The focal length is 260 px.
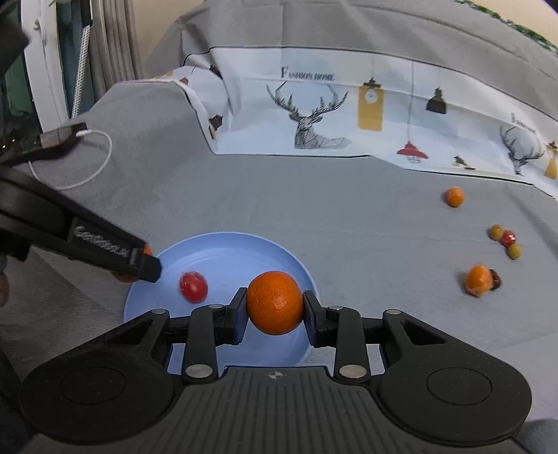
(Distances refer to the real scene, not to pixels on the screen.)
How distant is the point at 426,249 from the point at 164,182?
40.3 cm

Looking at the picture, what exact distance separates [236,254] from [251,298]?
0.186 meters

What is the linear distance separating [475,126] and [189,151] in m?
0.666

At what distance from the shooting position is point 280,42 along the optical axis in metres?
0.497

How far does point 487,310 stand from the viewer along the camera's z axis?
244 millimetres

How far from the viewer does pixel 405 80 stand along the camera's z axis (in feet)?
1.552

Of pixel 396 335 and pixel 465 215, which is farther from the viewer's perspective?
pixel 465 215

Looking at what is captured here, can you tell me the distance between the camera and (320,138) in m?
0.544

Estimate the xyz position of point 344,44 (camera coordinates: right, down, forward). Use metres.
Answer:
(0.154, -0.436, 0.472)

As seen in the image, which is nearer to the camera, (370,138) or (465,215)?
(465,215)

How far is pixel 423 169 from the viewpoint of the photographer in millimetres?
481

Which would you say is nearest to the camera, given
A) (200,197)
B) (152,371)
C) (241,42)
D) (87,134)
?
(152,371)

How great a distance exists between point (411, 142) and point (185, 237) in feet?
1.739

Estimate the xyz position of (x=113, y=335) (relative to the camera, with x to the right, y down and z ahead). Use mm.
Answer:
(-53, 33, 68)

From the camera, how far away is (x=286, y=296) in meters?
0.124

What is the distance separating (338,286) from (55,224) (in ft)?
0.896

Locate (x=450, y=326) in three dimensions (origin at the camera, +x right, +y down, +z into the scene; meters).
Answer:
(0.198, 0.105, 0.238)

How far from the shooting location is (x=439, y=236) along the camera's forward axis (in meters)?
0.342

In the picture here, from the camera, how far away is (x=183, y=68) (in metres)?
0.529

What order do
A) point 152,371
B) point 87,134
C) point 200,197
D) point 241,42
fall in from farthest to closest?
point 241,42, point 200,197, point 87,134, point 152,371

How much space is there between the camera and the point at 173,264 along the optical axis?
288 millimetres

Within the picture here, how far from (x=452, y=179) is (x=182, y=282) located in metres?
0.535
